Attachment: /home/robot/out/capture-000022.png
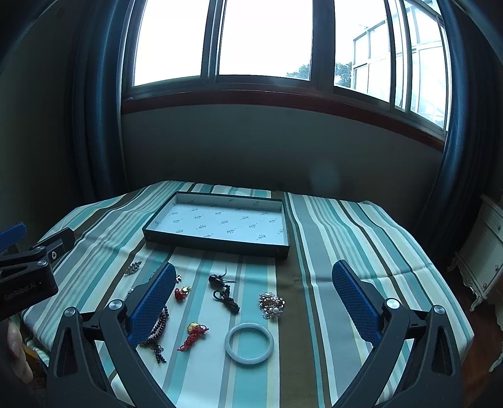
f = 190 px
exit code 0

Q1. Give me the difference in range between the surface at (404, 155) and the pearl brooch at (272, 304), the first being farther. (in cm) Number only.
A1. 51.8

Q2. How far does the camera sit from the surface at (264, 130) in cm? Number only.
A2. 83.4

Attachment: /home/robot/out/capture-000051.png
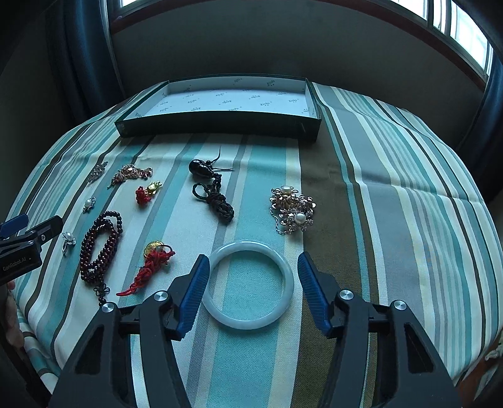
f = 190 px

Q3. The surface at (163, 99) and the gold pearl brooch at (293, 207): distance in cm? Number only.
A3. 40.0

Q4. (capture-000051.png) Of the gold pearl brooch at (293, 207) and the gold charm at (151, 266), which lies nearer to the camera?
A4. gold charm

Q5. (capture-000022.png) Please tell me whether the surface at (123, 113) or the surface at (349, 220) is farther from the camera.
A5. surface at (123, 113)

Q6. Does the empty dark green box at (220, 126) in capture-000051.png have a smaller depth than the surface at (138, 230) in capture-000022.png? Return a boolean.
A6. true

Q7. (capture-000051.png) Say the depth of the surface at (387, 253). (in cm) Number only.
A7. 14.4

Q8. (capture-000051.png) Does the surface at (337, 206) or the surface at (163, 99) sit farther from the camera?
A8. surface at (163, 99)

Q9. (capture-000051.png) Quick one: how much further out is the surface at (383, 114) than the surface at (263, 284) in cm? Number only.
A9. 23.4

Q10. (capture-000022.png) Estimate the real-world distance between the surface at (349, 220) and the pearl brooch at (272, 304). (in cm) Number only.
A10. 42.7

